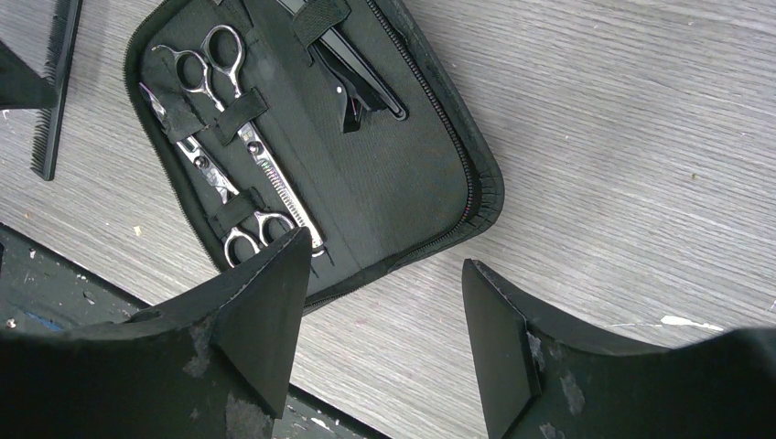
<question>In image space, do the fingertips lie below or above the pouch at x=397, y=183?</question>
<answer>Below.</answer>
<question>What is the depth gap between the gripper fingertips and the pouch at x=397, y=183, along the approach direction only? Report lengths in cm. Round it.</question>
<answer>7 cm.</answer>
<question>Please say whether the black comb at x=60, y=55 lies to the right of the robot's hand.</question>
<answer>No.</answer>
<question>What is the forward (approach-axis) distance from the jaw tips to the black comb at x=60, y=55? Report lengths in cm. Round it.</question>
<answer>19 cm.</answer>
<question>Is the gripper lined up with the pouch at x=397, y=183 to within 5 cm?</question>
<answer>Yes.</answer>
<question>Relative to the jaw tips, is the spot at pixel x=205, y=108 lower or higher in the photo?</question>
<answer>Higher.</answer>
